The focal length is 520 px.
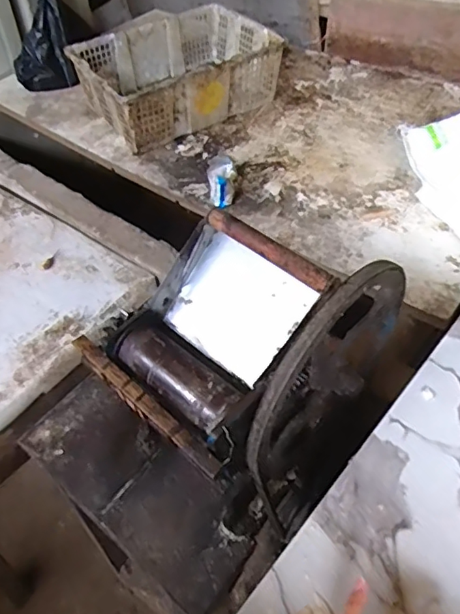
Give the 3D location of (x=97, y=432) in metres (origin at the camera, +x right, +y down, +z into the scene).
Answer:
(-0.198, 0.185, 0.780)

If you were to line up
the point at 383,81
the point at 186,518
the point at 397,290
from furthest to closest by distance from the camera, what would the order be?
the point at 383,81 > the point at 186,518 > the point at 397,290

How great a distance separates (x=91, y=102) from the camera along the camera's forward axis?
131.0 cm

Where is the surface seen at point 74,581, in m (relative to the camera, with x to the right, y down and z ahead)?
(-0.363, 0.629, 1.242)

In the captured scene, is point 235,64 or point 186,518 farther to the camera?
point 235,64

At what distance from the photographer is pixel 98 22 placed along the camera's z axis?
192.6 cm

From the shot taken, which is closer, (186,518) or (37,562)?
(186,518)

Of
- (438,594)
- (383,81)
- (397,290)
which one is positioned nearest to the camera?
(438,594)

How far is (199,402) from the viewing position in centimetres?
54.5

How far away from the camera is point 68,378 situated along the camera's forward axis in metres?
0.920

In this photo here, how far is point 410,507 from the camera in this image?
48.2 cm

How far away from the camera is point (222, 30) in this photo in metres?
1.451

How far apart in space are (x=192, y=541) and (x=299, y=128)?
0.975m

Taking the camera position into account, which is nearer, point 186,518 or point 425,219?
point 186,518

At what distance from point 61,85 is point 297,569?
1.417m

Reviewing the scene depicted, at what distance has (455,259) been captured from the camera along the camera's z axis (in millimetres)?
967

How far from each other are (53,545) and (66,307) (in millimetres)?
637

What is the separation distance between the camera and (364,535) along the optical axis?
0.467 meters

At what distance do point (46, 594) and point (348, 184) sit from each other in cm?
114.9

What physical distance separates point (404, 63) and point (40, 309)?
1199 mm

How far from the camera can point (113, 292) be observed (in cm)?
97.6

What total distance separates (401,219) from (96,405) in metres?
0.680

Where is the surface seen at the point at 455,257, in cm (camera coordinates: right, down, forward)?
(40.8, -9.3, 97.2)
